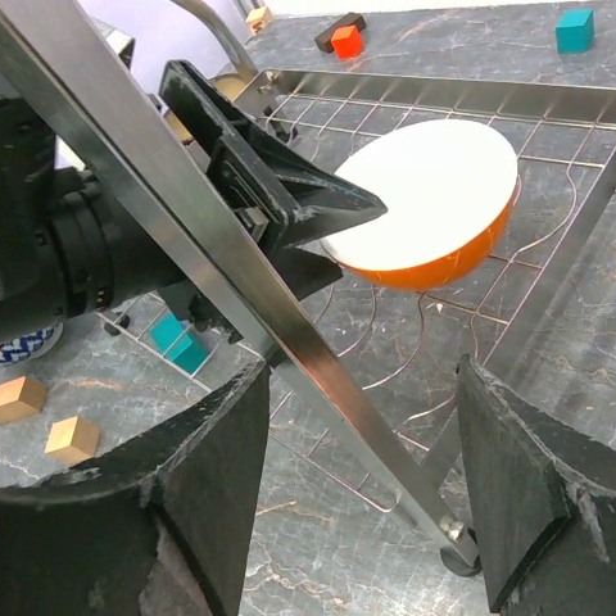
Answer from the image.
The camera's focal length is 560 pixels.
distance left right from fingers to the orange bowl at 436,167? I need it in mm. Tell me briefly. Estimate: 41 millimetres right.
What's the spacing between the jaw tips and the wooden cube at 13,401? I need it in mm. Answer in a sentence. The gap is 443 millimetres.
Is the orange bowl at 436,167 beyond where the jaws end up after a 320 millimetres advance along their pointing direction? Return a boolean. False
